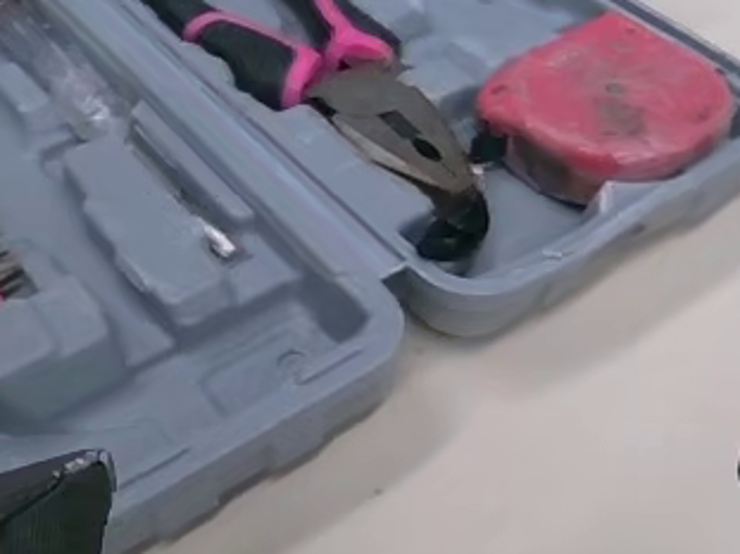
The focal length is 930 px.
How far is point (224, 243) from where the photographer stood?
8.50 inches

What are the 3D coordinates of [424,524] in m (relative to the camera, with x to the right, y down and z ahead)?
(0.011, 0.049, 0.181)

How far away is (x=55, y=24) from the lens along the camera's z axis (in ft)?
0.909

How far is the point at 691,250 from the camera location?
236 mm

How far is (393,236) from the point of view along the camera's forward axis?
214 millimetres

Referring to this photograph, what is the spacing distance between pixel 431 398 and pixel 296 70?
10.0 centimetres

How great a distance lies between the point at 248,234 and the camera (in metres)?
0.219

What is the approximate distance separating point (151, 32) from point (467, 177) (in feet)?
0.342

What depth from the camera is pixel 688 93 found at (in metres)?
0.242

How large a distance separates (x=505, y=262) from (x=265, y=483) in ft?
0.277

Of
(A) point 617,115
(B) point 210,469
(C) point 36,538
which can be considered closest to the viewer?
(C) point 36,538

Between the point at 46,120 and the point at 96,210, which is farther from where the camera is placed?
the point at 46,120

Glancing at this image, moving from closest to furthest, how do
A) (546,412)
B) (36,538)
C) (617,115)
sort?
1. (36,538)
2. (546,412)
3. (617,115)

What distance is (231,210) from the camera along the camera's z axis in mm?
220

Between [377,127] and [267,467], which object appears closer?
[267,467]

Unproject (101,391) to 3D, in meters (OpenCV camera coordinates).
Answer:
(-0.056, 0.024, 0.191)

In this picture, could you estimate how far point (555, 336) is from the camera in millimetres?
216

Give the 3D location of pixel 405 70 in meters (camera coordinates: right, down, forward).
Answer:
(0.010, -0.056, 0.265)

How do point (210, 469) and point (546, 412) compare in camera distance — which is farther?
point (546, 412)

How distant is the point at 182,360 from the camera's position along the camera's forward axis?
0.647ft

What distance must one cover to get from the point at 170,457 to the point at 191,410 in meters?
0.021

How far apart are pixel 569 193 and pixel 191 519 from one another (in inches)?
4.83

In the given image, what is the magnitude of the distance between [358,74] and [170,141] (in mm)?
55
